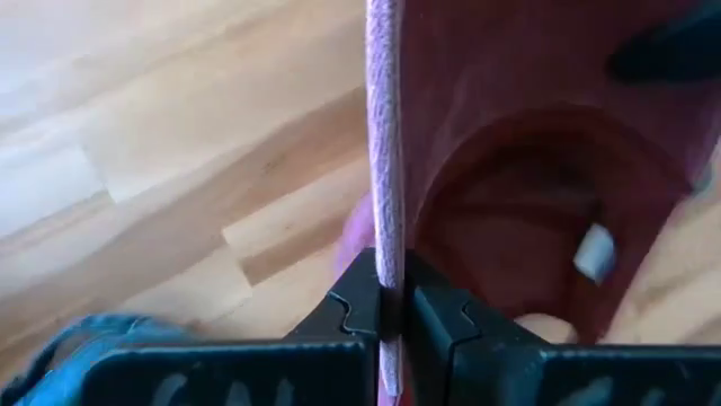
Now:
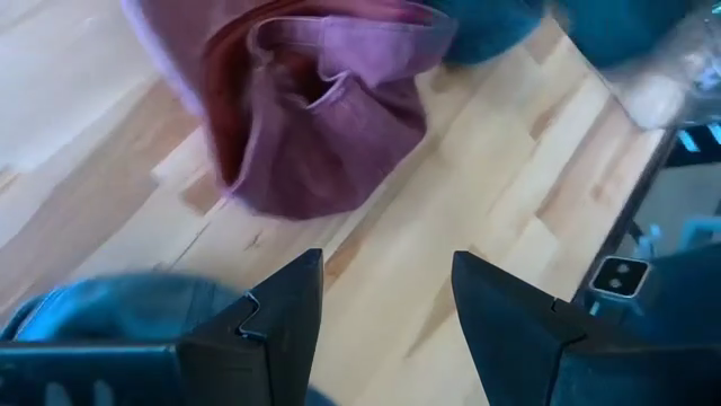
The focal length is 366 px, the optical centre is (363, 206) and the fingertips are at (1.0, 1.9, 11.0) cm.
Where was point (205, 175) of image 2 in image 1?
[269, 249]
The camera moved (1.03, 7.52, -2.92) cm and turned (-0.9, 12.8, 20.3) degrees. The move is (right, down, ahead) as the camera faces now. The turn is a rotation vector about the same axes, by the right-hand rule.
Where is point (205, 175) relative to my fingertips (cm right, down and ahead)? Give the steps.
Match in image 1: (269, 249)
Lens distortion: small
Corrected for the turn = (269, 249) rotated by (0.9, -12.8, -20.3) degrees = (199, 294)
Shift in y = 294 - 175 = 119 px
Pixels from centre = 294 - 206 = 88 px
Depth = (focal length * move down - pixels from centre * move ahead) / shift = (366 * 7.52 - 88 * (-2.92)) / 119 = (2752.32 - (-256.96)) / 119 = 3009.28 / 119 = 25.3 cm
Right of the camera = (x - centre x) * depth / focal length = (205 - 363) * 25.3 / 366 = -10.9 cm
Down from the camera = (y - centre y) * depth / focal length = (175 - 206) * 25.3 / 366 = -2.1 cm
From the fingertips = (right, down, depth) - fingertips = (-10.9, -2.1, 25.3) - (1.0, 1.9, 11.0) = (-11.9, -4.0, 14.3) cm
Between the fingers? no
